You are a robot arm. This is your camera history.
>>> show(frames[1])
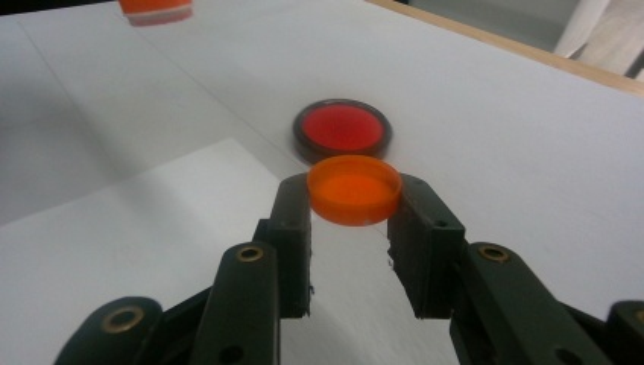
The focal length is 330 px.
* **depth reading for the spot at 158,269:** 15.9 cm
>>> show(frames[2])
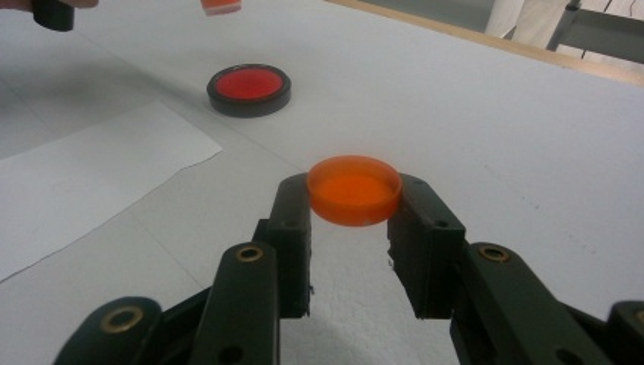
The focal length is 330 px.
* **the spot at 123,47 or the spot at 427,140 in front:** the spot at 427,140
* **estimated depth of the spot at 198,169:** 21.5 cm
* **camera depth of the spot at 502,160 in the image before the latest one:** 22.6 cm
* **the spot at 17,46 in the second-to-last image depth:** 31.7 cm
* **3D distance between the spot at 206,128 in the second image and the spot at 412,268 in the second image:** 20.9 cm
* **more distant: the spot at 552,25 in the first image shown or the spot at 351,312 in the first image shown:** the spot at 552,25 in the first image shown
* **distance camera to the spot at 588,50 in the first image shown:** 150.3 cm
